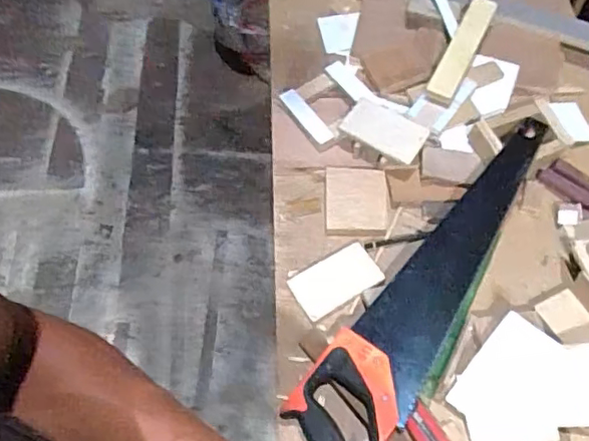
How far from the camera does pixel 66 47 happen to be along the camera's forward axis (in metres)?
1.94

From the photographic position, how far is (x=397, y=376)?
2.108 ft

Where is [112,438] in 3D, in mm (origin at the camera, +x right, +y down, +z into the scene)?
(-118, 142, 382)

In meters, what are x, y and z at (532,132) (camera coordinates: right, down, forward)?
(0.320, -0.118, 0.779)

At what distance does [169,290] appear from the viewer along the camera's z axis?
5.115ft

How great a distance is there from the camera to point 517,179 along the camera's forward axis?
2.475ft

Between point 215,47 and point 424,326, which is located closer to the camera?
point 424,326

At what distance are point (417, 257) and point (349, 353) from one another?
0.533 feet

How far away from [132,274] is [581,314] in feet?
3.90

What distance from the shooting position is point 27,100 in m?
1.82

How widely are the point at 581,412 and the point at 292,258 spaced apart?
38.1 centimetres

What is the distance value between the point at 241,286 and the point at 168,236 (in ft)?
0.86

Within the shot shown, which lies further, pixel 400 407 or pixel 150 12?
pixel 150 12

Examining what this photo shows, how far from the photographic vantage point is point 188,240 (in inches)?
64.16

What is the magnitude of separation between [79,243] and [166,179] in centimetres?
29.2

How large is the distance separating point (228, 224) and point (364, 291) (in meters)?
0.98

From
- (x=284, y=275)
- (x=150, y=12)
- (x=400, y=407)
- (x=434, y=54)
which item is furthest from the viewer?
(x=150, y=12)

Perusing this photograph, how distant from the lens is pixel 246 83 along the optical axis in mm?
1913

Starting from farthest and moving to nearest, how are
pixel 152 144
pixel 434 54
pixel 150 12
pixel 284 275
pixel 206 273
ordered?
pixel 150 12
pixel 152 144
pixel 206 273
pixel 434 54
pixel 284 275

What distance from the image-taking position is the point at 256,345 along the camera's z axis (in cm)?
144.9

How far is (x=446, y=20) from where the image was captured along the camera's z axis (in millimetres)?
884

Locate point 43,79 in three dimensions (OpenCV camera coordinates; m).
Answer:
(-0.789, -0.443, 1.918)

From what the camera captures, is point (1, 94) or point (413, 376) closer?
point (413, 376)
